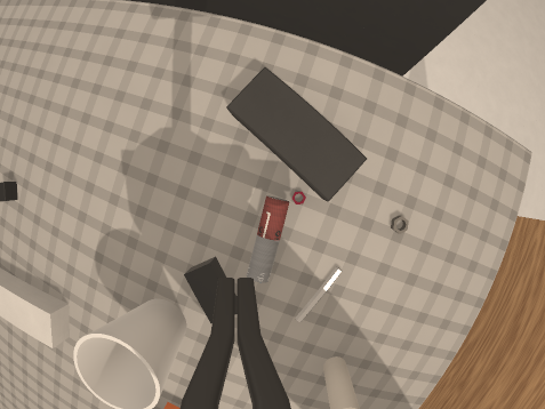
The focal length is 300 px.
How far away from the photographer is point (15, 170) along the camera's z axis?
24.3 centimetres

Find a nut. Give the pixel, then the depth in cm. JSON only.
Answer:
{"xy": [302, 201], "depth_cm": 23.0}

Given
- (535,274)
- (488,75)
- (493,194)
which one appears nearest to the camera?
(493,194)

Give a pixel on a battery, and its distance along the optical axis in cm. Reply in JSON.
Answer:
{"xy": [267, 239], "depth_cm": 22.0}

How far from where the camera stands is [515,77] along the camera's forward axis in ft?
3.362

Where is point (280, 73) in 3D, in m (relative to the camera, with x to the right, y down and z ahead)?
(0.008, -0.106, 0.228)

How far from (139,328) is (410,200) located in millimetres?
229

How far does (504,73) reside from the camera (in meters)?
1.027

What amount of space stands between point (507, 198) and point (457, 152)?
76 mm

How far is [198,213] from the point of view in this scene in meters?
0.239

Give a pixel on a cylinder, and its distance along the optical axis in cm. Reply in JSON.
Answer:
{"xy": [341, 393], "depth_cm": 19.2}

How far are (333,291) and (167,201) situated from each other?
158 millimetres

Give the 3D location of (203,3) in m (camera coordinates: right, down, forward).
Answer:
(-0.195, -0.612, 0.754)

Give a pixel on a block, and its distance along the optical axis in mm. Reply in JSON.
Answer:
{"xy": [206, 285], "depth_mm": 221}

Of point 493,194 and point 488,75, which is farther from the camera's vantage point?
point 488,75

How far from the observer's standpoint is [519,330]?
1.428 ft

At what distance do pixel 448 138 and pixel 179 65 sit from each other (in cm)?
24.1

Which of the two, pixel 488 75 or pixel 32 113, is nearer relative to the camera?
pixel 32 113

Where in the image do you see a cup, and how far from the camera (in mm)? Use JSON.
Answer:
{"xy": [122, 368], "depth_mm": 196}

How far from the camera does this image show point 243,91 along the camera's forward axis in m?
0.196

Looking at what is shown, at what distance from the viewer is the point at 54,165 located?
24.0 centimetres

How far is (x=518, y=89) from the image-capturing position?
1030 mm
